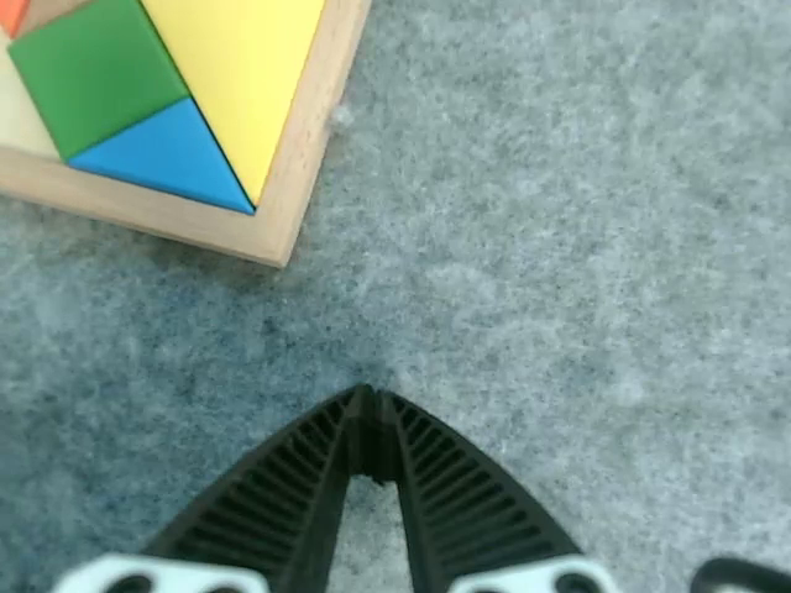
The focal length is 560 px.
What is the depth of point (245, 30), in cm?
13.7
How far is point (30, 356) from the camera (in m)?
0.131
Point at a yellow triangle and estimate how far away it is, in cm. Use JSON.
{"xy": [240, 52], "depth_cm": 13.6}
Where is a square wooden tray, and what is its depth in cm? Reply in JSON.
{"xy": [262, 237], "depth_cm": 12.9}
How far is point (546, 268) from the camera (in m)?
0.138
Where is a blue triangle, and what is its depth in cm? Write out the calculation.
Pixel: (168, 153)
Edge pixels: (160, 189), (185, 99)
Size in pixels = sqrt((185 - 160)^2 + (189 - 99)^2) = 93 px
Actual size ≈ 2.3 cm
Depth = focal length * actual size / size in pixels = 560 * 2.3 / 93 = 13.8 cm
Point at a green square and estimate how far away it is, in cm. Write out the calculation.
Pixel: (97, 71)
Edge pixels: (35, 103), (160, 40)
Size in pixels = sqrt((160 - 35)^2 + (103 - 40)^2) = 140 px
Actual size ≈ 3.3 cm
Depth = focal length * actual size / size in pixels = 560 * 3.3 / 140 = 13.2 cm
